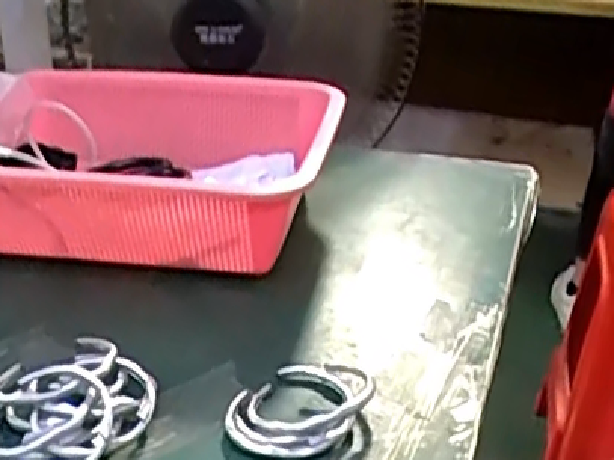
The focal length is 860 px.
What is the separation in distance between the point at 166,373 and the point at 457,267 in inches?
10.01

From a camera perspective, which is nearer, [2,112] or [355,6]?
[2,112]

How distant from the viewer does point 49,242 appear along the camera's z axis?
58.0 centimetres

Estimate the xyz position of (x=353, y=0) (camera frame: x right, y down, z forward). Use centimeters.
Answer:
(4.5, -21.9, 82.0)

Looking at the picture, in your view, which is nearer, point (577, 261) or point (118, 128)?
point (118, 128)

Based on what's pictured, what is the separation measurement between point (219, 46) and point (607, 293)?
673 millimetres

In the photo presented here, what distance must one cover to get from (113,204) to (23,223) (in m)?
0.073

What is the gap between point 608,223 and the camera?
133.4cm

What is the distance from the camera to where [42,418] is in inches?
17.03

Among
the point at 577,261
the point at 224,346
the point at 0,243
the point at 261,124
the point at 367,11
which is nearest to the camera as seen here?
the point at 224,346

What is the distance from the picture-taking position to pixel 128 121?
0.712m

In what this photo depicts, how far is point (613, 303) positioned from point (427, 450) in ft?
2.798

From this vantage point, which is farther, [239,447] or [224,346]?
[224,346]

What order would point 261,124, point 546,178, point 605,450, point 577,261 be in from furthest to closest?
point 546,178
point 577,261
point 605,450
point 261,124

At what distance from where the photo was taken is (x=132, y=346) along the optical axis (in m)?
0.499

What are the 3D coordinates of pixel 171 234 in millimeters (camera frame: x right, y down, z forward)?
(-88, 3, 556)

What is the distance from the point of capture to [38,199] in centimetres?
55.8

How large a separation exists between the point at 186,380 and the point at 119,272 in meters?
0.133

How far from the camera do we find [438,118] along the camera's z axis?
1879mm

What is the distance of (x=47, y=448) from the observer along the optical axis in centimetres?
41.5

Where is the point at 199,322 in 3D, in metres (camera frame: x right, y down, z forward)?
(-0.067, 0.058, 0.535)

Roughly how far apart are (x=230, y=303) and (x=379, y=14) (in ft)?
1.237

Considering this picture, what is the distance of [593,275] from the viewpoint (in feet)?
4.221
